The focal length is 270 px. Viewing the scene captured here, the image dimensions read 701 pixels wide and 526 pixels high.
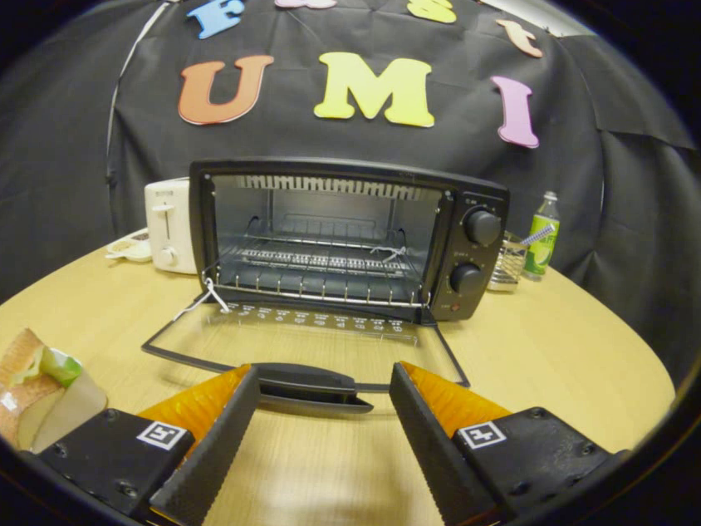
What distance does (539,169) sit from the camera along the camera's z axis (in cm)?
57.3

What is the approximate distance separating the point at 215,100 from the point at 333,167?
54.2cm

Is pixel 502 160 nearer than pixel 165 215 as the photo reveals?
No

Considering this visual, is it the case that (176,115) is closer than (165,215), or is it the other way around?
(165,215)

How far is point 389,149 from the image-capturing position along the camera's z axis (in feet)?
1.87

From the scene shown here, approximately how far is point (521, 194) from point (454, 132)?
0.25 m

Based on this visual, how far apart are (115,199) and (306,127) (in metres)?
0.58

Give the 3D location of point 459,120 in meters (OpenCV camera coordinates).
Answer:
(0.278, -0.404, 0.545)

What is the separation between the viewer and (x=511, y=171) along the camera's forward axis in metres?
0.58

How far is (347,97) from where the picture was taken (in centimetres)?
53.0

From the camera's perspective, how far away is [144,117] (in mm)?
479

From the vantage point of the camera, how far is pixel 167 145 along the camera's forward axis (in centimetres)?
52.0

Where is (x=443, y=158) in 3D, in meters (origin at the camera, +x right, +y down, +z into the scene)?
(0.223, -0.283, 0.575)

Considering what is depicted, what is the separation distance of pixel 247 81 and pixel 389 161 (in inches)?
17.00

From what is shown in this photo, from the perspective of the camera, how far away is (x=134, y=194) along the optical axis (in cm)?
54.3

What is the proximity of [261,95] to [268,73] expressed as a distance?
0.08 metres

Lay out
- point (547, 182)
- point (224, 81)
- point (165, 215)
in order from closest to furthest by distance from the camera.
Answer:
1. point (165, 215)
2. point (224, 81)
3. point (547, 182)

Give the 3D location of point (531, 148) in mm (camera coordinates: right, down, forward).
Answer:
(504, -360, 554)

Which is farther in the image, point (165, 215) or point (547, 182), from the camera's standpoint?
point (547, 182)

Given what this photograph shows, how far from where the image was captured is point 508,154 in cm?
56.6

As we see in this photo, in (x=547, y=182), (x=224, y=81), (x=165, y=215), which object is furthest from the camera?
(x=547, y=182)

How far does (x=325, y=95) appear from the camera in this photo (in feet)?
1.72

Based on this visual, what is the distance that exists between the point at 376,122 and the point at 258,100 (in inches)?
11.38
